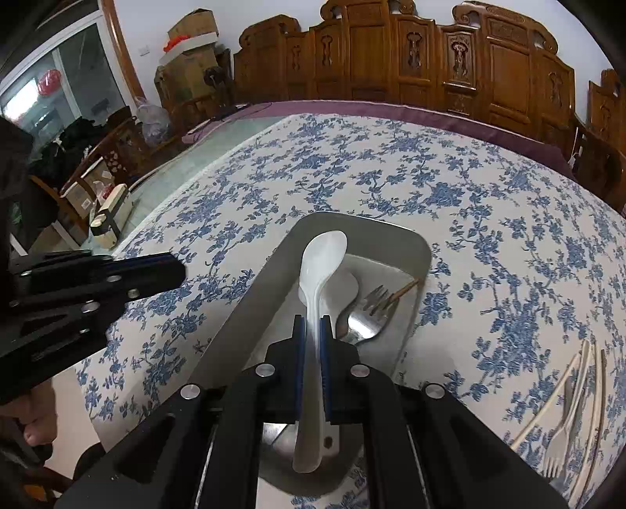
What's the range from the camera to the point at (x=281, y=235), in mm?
289
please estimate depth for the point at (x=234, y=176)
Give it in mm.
422
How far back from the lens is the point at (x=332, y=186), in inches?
13.4
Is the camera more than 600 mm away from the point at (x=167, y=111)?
yep
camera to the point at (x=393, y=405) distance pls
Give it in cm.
6.1
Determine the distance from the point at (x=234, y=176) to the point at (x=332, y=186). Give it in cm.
20.3
